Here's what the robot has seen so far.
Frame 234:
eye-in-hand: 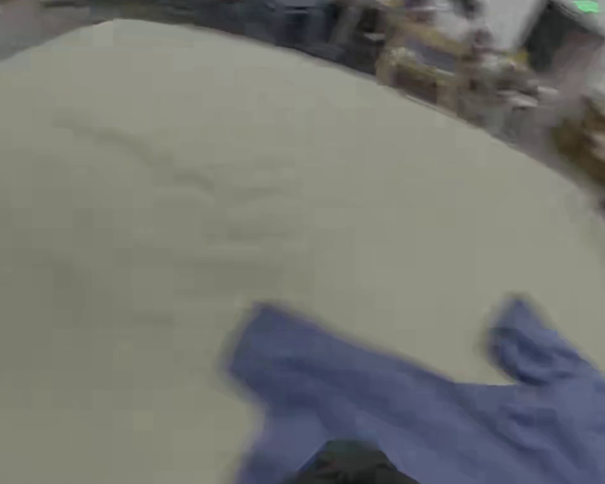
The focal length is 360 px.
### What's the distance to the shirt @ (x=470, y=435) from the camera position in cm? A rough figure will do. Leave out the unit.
28

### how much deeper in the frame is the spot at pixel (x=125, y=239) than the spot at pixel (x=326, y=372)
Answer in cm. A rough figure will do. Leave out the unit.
7

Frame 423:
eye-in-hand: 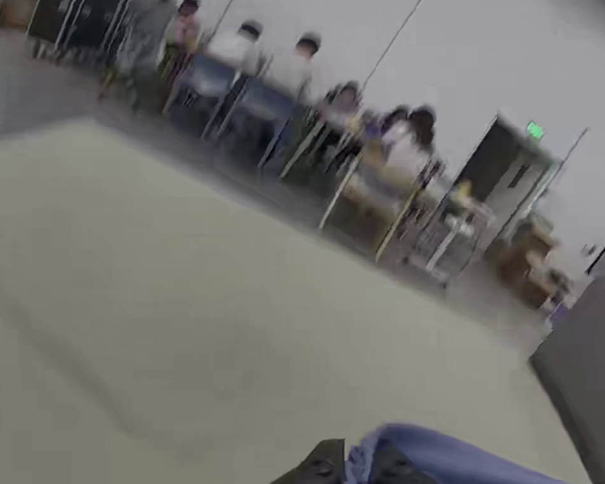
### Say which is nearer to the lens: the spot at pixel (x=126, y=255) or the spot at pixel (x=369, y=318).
spot at pixel (x=126, y=255)

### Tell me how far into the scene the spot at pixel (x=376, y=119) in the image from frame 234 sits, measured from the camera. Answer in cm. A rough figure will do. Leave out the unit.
84

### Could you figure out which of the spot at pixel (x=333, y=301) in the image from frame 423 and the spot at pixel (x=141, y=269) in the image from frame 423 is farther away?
spot at pixel (x=333, y=301) in the image from frame 423

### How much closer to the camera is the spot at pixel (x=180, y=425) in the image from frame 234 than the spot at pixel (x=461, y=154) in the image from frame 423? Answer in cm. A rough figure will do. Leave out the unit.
516

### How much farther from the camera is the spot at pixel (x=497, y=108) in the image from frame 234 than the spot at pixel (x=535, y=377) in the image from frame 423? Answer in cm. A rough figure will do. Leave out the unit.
222

